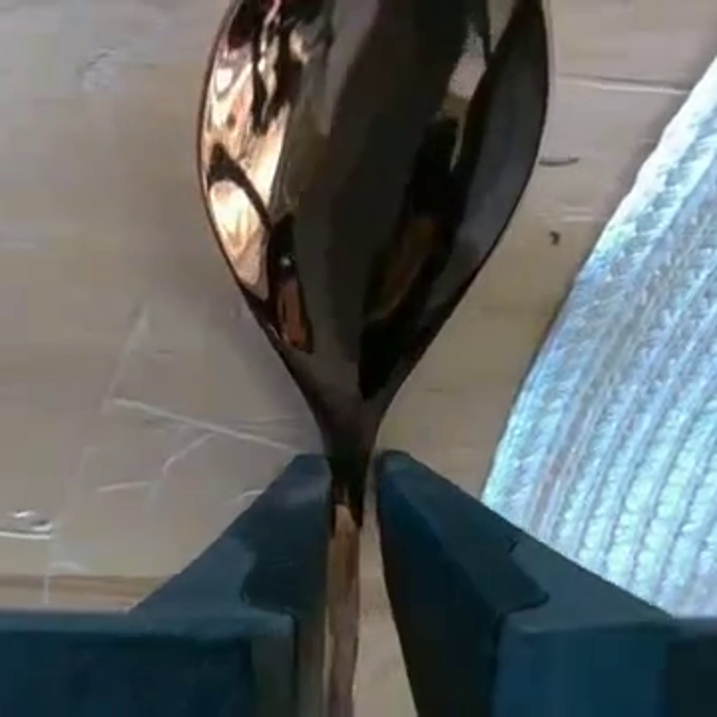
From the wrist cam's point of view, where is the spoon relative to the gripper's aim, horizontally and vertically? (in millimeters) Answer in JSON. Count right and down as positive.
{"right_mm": 1, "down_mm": -58}
